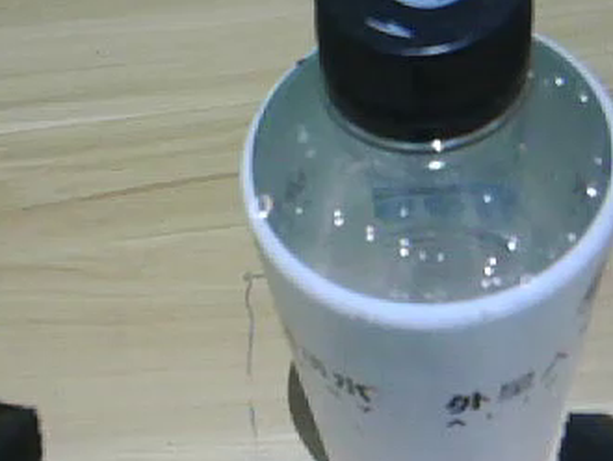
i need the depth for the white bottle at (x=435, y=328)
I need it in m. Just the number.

0.141

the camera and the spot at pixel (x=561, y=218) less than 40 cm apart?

yes

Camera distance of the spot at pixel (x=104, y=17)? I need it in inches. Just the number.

16.1

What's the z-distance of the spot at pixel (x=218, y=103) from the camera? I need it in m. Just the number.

0.372

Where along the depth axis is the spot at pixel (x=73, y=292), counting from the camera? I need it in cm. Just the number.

33.1

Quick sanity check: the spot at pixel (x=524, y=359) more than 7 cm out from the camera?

yes

